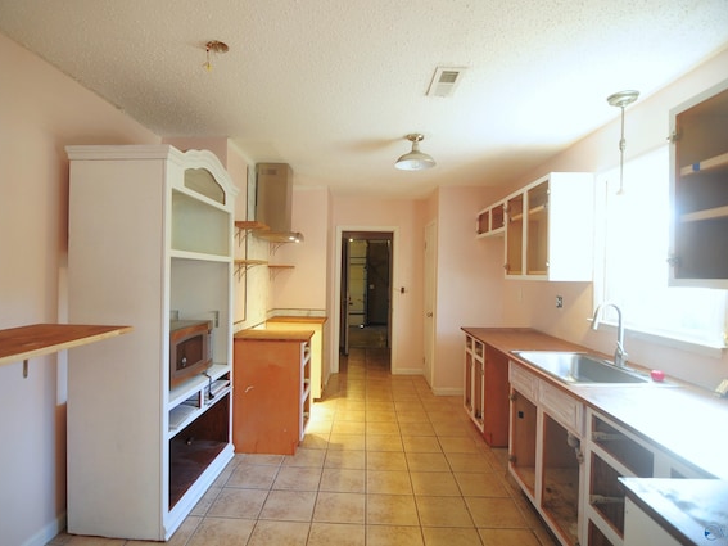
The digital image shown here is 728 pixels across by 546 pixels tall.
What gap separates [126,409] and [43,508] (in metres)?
0.63

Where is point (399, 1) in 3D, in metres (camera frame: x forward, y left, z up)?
(1.31, -0.14, 1.04)

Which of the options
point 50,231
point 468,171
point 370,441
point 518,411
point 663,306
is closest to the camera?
point 50,231

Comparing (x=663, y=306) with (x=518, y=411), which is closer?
(x=663, y=306)

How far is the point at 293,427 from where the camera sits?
2624 millimetres

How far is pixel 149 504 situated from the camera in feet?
5.55

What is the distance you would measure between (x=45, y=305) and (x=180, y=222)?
0.82 metres

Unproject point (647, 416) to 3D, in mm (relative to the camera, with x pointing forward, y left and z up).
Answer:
(1305, -1050, -534)

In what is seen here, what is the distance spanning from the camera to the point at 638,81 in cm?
186

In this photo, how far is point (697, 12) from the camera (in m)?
1.38

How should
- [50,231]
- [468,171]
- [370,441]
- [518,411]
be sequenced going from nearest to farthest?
1. [50,231]
2. [518,411]
3. [370,441]
4. [468,171]

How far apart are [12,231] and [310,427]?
2.56 meters

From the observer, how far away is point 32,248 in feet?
5.21

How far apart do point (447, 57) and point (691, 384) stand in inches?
77.5

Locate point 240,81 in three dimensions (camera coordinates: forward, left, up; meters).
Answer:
(1.84, 0.68, 1.05)

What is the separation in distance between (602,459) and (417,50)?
1.96 m

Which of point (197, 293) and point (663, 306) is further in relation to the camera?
point (197, 293)

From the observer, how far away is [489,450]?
277cm

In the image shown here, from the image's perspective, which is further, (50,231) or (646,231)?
(646,231)

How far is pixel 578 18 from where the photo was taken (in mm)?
1405

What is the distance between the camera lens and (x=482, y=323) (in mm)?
4049

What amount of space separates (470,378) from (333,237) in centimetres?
255

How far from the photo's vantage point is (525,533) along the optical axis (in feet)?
6.19
